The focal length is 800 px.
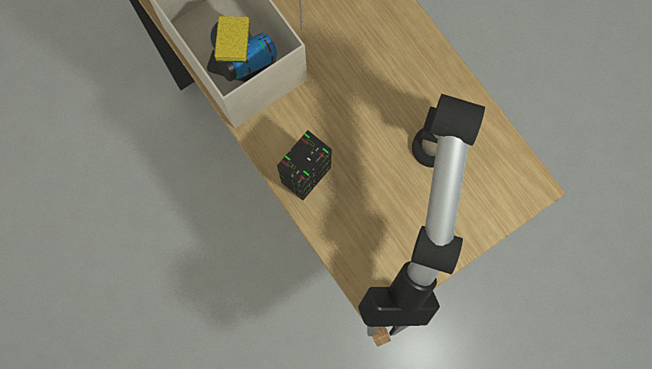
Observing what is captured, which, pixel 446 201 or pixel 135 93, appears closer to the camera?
pixel 446 201

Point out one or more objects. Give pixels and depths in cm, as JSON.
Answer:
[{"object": "sponge", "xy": [232, 39], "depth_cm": 167.2}, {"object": "box", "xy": [305, 164], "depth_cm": 162.5}]

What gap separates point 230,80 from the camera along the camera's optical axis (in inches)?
67.31

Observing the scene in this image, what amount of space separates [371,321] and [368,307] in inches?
1.07

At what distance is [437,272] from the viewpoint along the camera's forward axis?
4.758ft

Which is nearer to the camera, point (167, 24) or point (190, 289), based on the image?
point (167, 24)

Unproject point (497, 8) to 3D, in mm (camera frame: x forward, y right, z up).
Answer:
(2851, 610, 624)

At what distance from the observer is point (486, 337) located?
2626mm

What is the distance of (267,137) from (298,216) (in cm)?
19.5

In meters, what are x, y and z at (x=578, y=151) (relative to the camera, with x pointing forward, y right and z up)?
(2.749, 0.865, 0.112)

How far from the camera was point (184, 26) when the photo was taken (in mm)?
1868

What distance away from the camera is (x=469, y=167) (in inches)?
71.16

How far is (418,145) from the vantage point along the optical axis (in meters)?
1.78

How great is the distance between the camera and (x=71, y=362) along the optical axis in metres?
2.61

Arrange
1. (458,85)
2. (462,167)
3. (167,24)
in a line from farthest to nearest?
(458,85) > (167,24) > (462,167)

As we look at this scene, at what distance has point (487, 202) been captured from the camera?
1792mm

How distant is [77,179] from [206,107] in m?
0.50

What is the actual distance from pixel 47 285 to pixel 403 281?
159.9 centimetres
